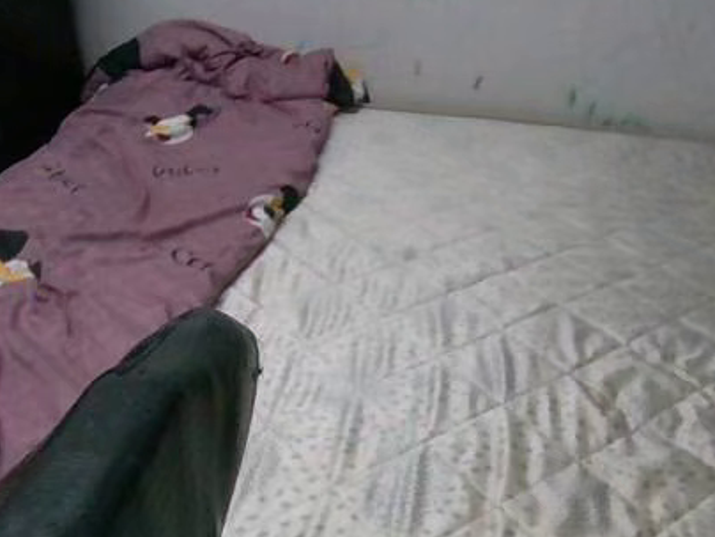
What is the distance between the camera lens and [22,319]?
75.3 centimetres

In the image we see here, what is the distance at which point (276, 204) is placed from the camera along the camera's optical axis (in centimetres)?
98.9

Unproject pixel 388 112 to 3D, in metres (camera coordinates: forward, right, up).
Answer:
(1.392, 0.061, 0.294)

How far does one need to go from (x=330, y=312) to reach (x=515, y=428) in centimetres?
25.7

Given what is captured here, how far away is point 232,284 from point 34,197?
0.322m

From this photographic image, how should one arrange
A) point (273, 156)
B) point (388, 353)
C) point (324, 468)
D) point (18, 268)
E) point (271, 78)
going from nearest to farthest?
point (324, 468)
point (388, 353)
point (18, 268)
point (273, 156)
point (271, 78)

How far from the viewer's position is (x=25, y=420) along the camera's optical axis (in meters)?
0.618

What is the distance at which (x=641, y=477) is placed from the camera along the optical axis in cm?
58.0

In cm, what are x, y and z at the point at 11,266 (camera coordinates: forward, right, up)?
(85.9, -38.6, 0.0)

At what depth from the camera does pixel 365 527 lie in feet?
1.783

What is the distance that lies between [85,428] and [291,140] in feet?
3.640

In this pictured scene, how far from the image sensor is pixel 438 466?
1.957 feet

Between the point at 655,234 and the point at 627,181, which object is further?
the point at 627,181

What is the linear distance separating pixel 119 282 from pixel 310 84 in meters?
0.627

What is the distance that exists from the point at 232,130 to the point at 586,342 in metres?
0.678

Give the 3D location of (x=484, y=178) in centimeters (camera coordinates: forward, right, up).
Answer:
(113.3, 20.0, 14.1)

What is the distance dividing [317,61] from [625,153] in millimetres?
567

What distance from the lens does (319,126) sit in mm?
1231

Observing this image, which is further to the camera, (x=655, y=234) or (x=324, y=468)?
(x=655, y=234)

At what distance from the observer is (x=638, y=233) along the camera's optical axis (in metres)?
0.976

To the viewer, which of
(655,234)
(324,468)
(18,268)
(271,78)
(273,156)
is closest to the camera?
(324,468)

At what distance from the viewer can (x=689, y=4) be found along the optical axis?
123.2cm

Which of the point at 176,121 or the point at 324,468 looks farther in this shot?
the point at 176,121
